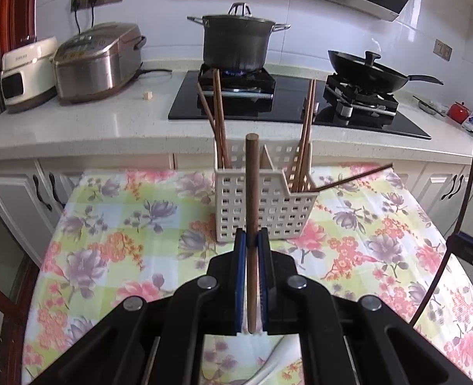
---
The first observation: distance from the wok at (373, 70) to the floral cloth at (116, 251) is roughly 78.1 cm
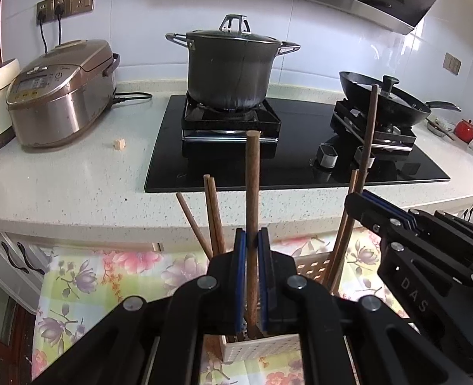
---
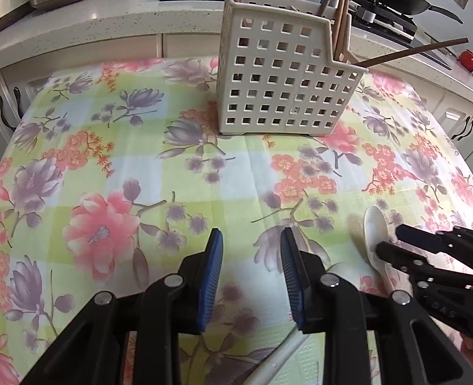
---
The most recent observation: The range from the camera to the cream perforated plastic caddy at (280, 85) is 21.1 cm.
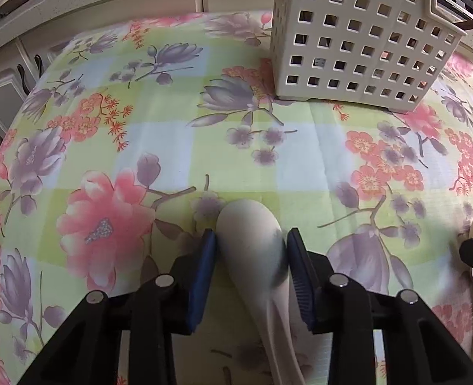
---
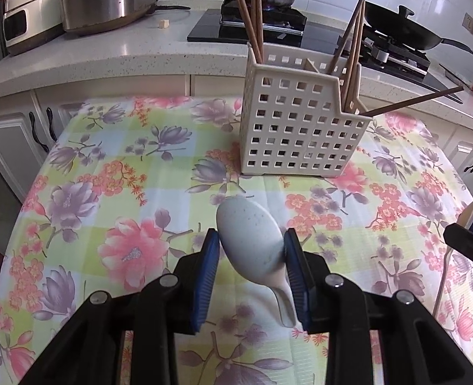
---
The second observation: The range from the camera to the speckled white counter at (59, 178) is 37.7 cm.
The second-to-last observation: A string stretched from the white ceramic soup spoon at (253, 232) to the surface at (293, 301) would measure 4.5 cm.
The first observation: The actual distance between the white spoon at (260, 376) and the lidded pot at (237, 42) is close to 68.2 cm.
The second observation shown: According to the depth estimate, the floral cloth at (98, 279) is 34.0 cm from the camera.
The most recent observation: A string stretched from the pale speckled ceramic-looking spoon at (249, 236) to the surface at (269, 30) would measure 56.3 cm.
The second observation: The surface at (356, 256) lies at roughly 42.6 cm from the camera.
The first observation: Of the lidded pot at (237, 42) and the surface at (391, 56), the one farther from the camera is the surface at (391, 56).
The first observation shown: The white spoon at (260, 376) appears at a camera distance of 22.7 cm.
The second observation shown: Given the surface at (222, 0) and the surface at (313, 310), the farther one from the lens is the surface at (222, 0).
